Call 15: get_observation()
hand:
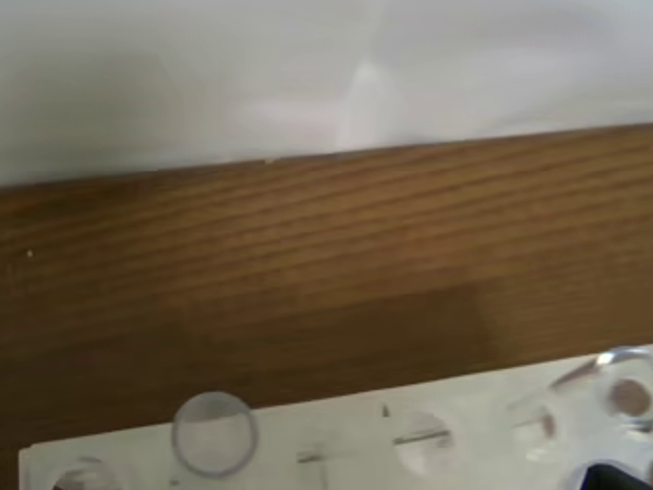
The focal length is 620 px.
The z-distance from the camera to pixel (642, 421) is 176 millimetres.
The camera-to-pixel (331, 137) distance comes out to 305 millimetres.
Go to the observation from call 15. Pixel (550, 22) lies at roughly 276 millimetres from the camera.
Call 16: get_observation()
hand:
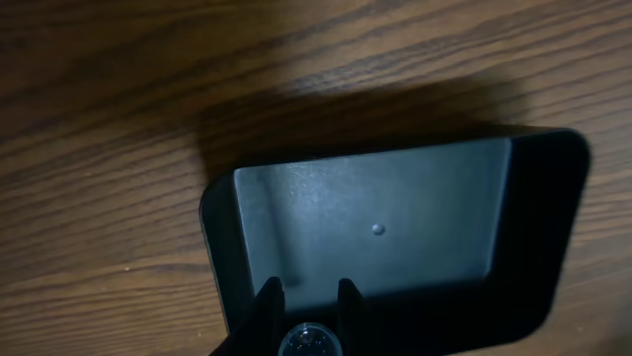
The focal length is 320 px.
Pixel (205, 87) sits 152 millimetres from the camera.
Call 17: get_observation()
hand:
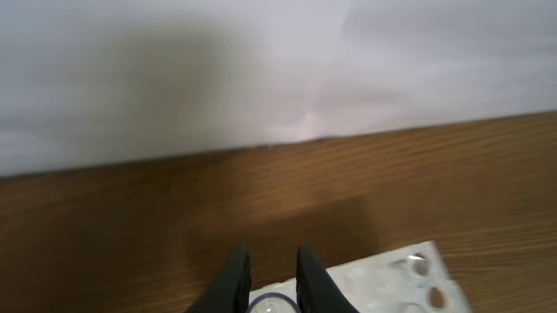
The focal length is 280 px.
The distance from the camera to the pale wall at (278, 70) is 239 millimetres.
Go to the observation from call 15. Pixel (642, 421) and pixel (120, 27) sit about 212 millimetres from each other.
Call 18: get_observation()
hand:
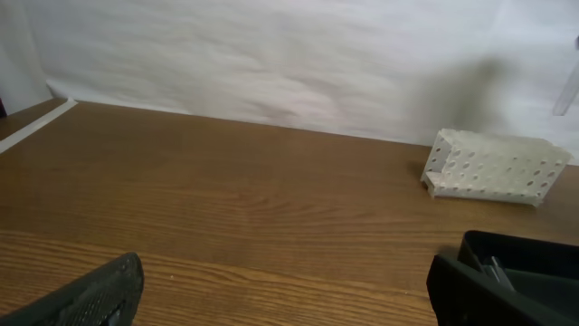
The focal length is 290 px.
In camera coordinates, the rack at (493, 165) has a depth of 433 millimetres.
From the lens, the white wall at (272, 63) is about 582 millimetres away.
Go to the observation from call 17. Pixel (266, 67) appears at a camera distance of 232 millimetres.
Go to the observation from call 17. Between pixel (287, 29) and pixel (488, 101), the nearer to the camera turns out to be pixel (287, 29).
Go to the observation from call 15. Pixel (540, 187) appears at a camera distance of 325 millimetres.
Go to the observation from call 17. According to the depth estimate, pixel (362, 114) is 321 millimetres from the camera.
